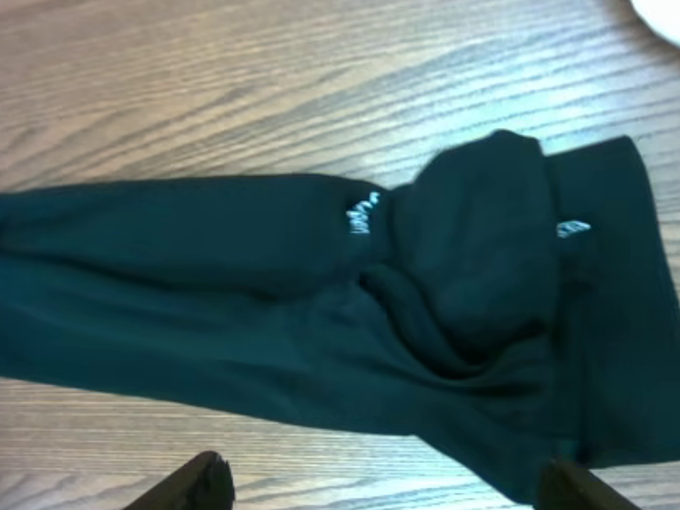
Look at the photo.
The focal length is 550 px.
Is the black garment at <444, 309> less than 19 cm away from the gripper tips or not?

No

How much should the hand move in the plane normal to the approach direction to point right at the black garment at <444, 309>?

3.7 cm to the right and 8.3 cm down

